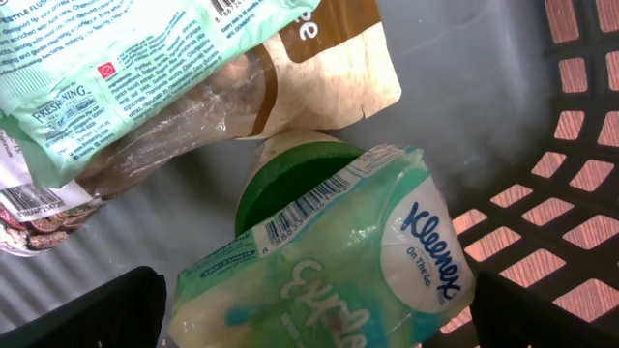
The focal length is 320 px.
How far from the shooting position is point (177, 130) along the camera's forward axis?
0.442 feet

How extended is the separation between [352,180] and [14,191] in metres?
0.15

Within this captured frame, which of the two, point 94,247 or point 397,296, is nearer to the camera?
point 397,296

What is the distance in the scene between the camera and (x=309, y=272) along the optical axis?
74mm

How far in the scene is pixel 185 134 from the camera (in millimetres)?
137

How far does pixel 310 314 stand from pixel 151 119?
4.04 inches

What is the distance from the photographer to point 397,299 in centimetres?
7.8

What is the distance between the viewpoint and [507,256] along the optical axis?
151mm

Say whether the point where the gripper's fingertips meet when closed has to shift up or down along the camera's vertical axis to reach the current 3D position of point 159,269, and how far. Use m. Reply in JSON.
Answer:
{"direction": "down", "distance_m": 0.022}

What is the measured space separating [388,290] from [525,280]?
3.85 inches

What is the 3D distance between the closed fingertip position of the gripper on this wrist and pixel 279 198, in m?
0.03

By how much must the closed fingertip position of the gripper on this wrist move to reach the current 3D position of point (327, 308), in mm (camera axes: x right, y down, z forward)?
(5, -1, -20)

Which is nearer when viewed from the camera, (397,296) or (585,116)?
(397,296)

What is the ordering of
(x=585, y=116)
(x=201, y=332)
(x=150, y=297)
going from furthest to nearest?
(x=585, y=116) → (x=150, y=297) → (x=201, y=332)

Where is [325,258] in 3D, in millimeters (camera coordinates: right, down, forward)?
(3, 20, 74)

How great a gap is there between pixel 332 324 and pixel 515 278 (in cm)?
10.8

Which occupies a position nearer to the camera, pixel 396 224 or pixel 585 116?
pixel 396 224

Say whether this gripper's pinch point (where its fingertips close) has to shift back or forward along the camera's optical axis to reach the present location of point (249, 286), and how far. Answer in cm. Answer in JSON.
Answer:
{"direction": "back", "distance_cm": 2.2}

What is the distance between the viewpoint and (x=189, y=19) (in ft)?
0.37

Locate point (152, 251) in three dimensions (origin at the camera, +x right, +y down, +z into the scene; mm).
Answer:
(-92, 45, 181)

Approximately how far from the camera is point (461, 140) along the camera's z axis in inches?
7.77

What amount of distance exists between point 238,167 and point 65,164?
0.268 feet

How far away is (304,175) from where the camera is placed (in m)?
0.10

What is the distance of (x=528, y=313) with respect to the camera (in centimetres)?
6.9

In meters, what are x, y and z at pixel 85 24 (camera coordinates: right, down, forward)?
(-0.083, -0.055, 0.115)

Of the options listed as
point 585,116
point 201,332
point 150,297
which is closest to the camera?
point 201,332

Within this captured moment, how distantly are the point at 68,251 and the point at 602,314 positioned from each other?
248mm
